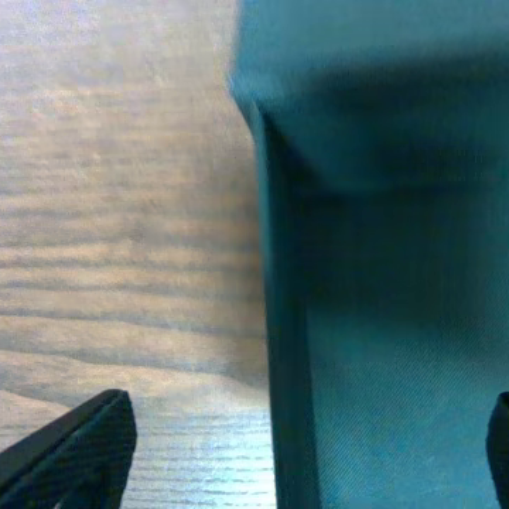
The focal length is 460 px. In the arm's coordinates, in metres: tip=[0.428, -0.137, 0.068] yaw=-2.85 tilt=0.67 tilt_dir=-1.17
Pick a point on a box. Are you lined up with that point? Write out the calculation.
Box: at (506, 142)
Spot straight below the gripper: (321, 388)
Error right in the picture ≈ 0.060 m
Error up in the picture ≈ 0.079 m
Picture right, in the arm's axes = (cos(yaw), sin(yaw)) = (cos(-2.85), sin(-2.85)) = (-0.958, -0.287)
Picture up, in the arm's axes = (-sin(yaw), cos(yaw)) = (0.287, -0.958)
Move = error right · picture right + error up · picture up = 0.060 · (-0.958, -0.287) + 0.079 · (0.287, -0.958) = (-0.035, -0.093) m
New position = tip + move = (0.428, -0.137) + (-0.035, -0.093) = (0.393, -0.230) m
Length of the move = √((-0.035)² + (-0.093)²) = 0.099 m
Lined up (within 0.02 m)? 0.099 ≥ 0.02, so no
